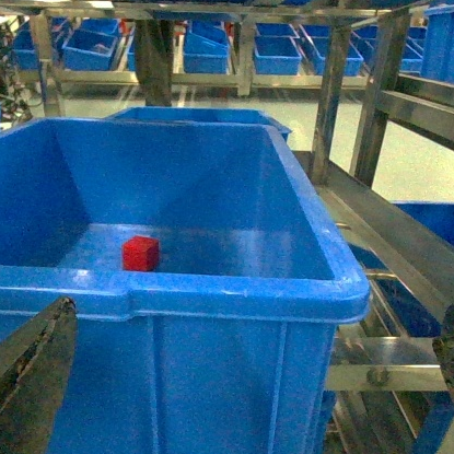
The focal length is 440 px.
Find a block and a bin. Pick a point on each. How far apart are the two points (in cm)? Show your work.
Block: pixel (140, 254), depth ≈ 54.8 cm
Bin: pixel (134, 292), depth ≈ 20.7 cm
Offset across the image ≈ 5.8 cm
Depth offset = 54.8 − 20.7 = 34.1 cm
Distance = √(offset across the image² + depth offset²) = √(5.8² + 34.1²) = 34.6 cm
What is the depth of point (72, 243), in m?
0.637
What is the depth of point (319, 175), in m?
1.075
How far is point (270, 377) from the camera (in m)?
0.241
